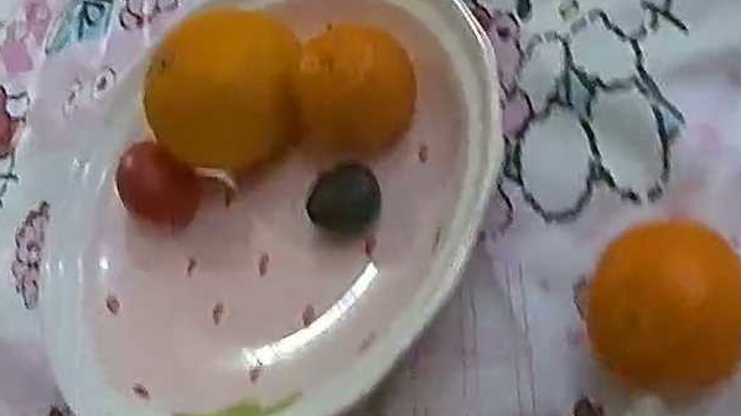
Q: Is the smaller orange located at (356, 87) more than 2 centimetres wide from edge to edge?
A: Yes
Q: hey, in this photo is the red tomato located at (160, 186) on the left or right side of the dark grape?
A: Left
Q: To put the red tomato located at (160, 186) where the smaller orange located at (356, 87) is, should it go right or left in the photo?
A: Right
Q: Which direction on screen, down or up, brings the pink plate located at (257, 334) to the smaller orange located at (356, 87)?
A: Up
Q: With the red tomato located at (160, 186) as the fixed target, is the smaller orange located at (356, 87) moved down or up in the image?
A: Down
